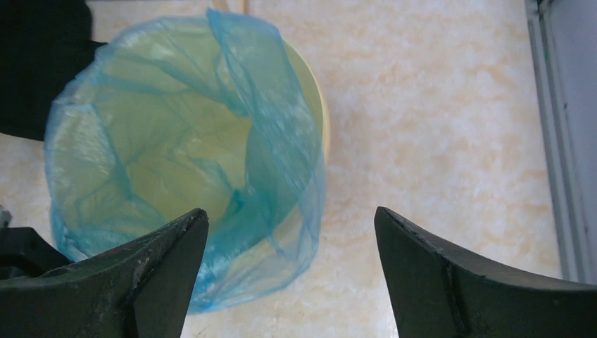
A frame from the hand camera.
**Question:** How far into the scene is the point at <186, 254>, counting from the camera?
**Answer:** The camera is 4.7 in from the point at <186, 254>.

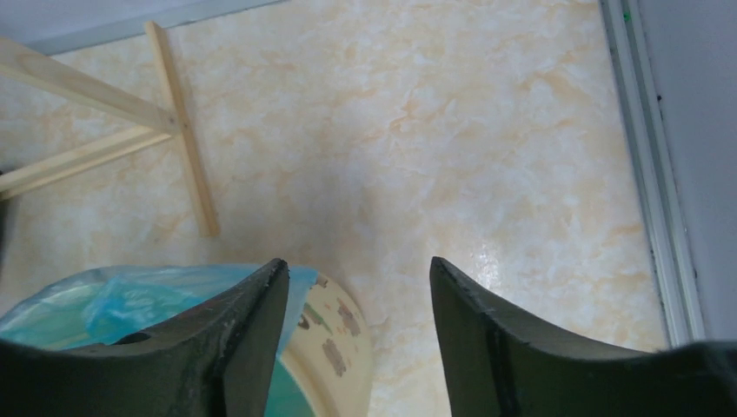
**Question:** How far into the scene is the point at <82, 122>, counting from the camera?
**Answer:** The camera is 18.9 in from the point at <82, 122>.

